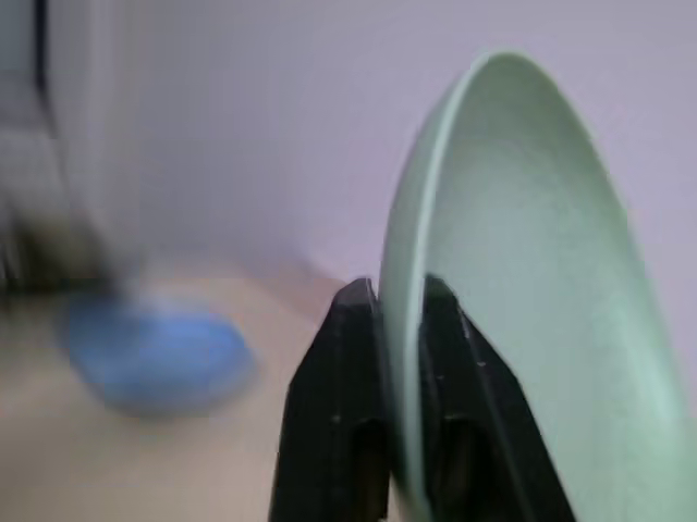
**Give me the range from the camera to the green plate @ <523, 273>. Give it in inches. Just the number.**
6.1

**Tell me how far into the scene point <400, 385> sits, measured from the camera. Give it in inches. Just the number.**
2.6

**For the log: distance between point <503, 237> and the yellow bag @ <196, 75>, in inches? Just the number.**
no yellow bag in view

**At what distance from the camera does point <423, 181> appear, in inches? Just the number.**
2.9

